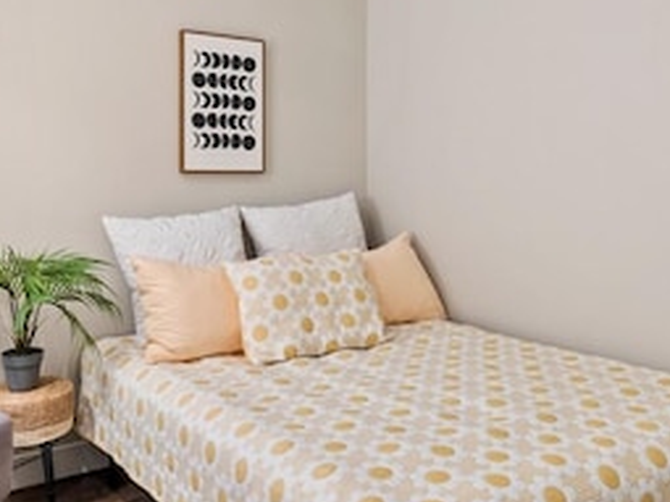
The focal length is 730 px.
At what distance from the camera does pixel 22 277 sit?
252 centimetres

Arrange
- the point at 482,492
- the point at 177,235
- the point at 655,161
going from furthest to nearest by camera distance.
the point at 177,235 → the point at 655,161 → the point at 482,492

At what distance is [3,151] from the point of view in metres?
2.75

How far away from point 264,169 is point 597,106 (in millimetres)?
1522

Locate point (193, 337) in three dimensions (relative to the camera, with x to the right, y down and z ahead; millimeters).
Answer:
(-491, 290, 2582)

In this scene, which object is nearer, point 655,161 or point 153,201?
point 655,161

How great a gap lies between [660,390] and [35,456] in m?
2.26

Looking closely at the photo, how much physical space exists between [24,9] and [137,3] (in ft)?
1.48

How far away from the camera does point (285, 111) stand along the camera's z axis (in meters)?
3.46

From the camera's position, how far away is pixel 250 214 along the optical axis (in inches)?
127

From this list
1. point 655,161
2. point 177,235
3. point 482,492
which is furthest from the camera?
point 177,235

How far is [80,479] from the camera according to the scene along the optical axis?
300cm

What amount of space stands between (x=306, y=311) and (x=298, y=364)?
0.67 feet

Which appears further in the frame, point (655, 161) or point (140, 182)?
point (140, 182)

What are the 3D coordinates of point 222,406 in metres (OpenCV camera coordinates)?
(-0.32, 0.43, 2.13)

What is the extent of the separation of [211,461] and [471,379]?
0.86m

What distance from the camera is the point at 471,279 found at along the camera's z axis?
326 cm

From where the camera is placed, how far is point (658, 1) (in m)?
2.42

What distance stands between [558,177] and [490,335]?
0.68m

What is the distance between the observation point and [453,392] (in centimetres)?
223

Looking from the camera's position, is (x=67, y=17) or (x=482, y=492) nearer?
(x=482, y=492)

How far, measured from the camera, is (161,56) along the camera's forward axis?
3073 millimetres

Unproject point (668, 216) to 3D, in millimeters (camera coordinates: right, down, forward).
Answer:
(1134, -123, 2462)
